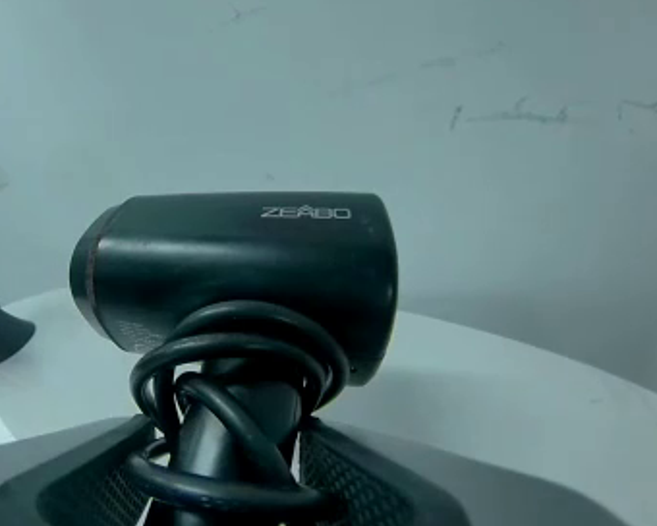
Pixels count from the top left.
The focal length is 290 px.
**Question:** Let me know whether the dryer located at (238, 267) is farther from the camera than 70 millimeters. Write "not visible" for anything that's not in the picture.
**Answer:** Yes

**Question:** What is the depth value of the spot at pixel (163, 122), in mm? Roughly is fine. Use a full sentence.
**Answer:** The camera sees the spot at pixel (163, 122) at a depth of 251 millimeters.

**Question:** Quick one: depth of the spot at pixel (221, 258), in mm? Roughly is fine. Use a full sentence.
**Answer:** The distance between the lens and the spot at pixel (221, 258) is 92 millimeters.

